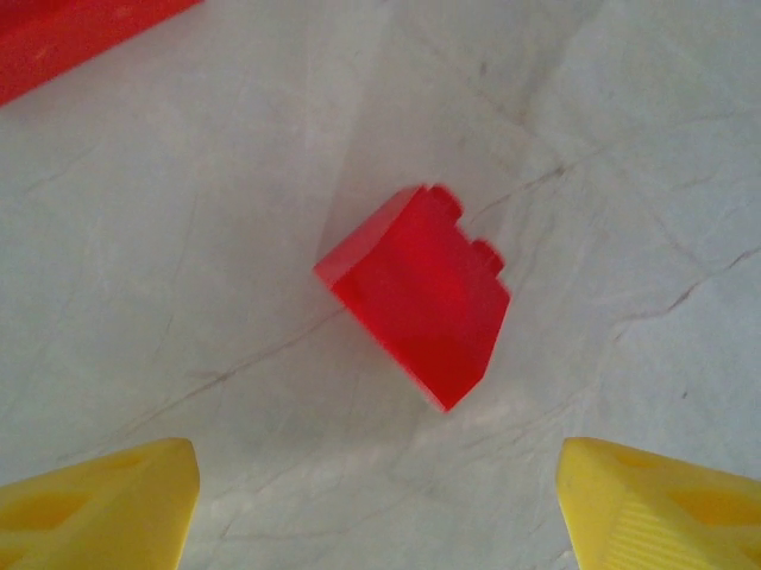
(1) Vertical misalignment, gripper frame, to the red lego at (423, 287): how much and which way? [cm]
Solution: 3.5 cm up
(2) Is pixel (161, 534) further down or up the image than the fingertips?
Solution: down
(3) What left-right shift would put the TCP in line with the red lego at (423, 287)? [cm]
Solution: 0.8 cm to the right
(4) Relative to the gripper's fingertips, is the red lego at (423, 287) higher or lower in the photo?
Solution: higher
